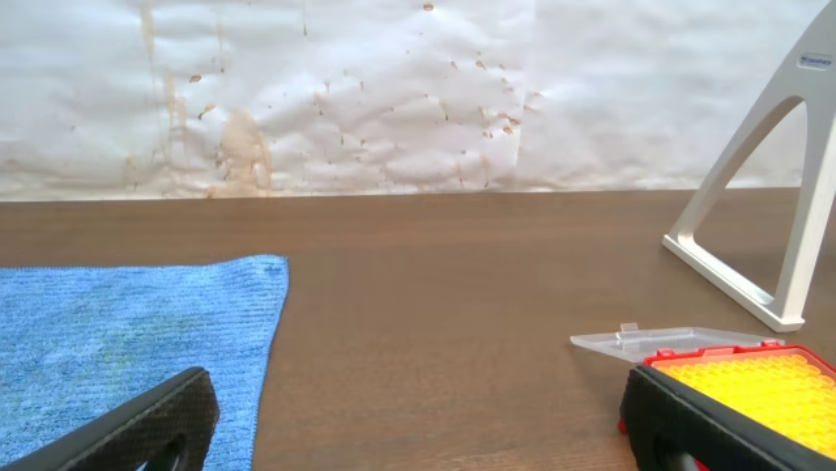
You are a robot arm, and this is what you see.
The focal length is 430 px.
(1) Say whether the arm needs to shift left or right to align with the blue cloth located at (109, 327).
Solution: Left.
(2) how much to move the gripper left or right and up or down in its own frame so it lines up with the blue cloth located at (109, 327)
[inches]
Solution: 10.3in to the left, then 5.9in down.
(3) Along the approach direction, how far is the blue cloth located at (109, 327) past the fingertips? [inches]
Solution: 7.5in.
